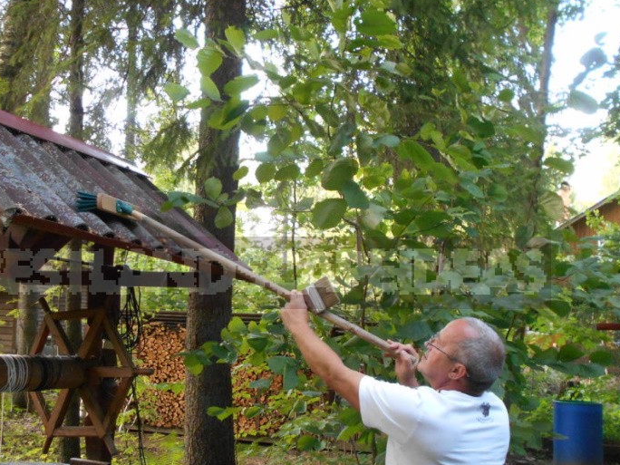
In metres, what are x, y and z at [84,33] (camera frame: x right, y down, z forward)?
(-2.27, -2.01, 7.29)

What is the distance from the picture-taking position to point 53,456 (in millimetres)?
8116

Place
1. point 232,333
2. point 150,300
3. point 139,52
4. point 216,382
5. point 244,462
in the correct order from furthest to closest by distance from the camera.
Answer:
1. point 150,300
2. point 244,462
3. point 139,52
4. point 216,382
5. point 232,333

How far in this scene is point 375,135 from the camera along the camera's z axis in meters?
3.21

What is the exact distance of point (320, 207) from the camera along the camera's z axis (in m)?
3.12

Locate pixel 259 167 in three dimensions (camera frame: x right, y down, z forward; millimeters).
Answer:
(-227, -291, 3278)

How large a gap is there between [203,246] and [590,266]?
176cm

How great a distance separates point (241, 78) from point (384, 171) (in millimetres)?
936

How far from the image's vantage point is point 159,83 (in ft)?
23.1

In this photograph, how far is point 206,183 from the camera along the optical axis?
3.52m

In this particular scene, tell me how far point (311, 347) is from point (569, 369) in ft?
4.18

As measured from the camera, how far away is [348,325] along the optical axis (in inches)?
119

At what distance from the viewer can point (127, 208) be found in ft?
10.9

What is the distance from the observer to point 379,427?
2.38 metres

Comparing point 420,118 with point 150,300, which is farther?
point 150,300

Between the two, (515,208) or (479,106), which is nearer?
(479,106)

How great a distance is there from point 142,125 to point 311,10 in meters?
4.36

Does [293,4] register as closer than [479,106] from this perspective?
No

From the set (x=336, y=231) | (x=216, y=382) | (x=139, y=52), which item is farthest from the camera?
(x=139, y=52)

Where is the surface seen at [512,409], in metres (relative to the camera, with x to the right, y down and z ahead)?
(1.01, 0.88, 3.68)

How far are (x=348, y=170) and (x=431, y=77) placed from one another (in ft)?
11.5

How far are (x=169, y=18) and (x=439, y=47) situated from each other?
2271 millimetres

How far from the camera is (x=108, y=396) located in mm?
4349
